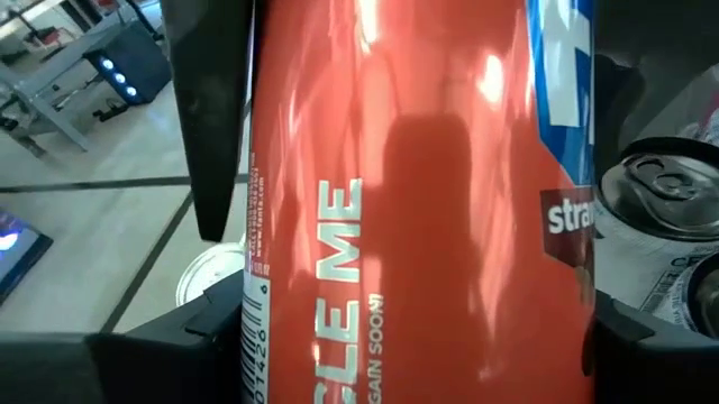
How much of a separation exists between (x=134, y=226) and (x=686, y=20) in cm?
219.0

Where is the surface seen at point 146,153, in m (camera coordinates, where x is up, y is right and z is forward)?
(0.335, -1.380, 2.304)

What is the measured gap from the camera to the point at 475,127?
53mm

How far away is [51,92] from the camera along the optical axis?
2562mm

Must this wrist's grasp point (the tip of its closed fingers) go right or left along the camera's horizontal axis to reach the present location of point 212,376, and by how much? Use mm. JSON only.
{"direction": "left", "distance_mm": 36}

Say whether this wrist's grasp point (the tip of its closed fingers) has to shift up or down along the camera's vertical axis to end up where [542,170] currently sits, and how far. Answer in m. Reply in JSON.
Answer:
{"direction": "up", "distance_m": 0.024}

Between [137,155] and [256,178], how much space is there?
2683 millimetres

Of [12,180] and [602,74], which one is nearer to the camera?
[602,74]

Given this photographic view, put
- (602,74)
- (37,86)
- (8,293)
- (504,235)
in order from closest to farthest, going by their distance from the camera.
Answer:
(504,235), (602,74), (8,293), (37,86)

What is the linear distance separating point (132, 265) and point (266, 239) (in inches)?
77.03

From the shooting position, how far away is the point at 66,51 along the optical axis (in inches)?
98.94

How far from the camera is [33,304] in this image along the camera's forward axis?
1.707m

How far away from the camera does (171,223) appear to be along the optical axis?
5.892 feet

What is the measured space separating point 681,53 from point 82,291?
7.027 feet

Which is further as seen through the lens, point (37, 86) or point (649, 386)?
point (37, 86)

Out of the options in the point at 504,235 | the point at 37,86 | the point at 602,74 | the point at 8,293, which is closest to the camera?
the point at 504,235

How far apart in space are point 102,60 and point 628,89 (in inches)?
127.63

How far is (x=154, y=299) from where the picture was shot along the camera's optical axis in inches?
59.48

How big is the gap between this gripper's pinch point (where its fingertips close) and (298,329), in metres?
0.057

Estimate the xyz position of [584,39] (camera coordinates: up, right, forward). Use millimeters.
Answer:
(27, 36, 58)

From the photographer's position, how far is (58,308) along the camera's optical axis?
1.642 metres

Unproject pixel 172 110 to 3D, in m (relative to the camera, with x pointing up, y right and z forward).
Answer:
(0.682, -1.365, 2.590)

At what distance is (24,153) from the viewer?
9.327ft

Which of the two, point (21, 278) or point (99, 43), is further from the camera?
point (99, 43)

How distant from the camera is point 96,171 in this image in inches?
92.10

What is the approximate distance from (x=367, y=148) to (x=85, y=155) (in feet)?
10.352

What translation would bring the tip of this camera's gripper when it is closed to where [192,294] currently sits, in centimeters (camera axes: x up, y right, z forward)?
(-3.7, -11.8, 11.9)
